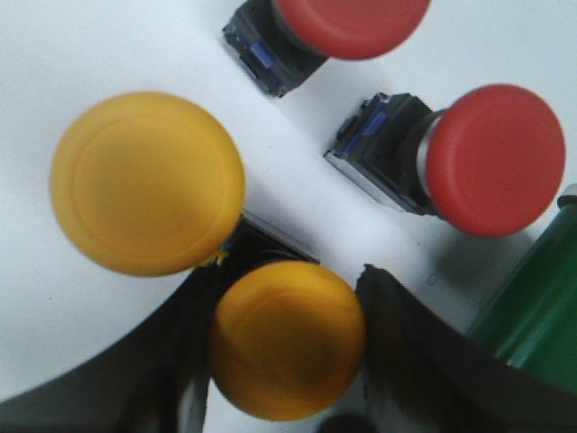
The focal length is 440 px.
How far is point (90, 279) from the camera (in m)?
0.162
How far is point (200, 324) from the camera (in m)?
0.100
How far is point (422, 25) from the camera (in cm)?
18.4
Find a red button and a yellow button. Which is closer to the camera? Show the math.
Red button: at (496, 157), depth ≈ 11.0 cm
Yellow button: at (147, 182), depth ≈ 9.0 cm
Depths: 9.0 < 11.0
Closer to the camera: yellow button
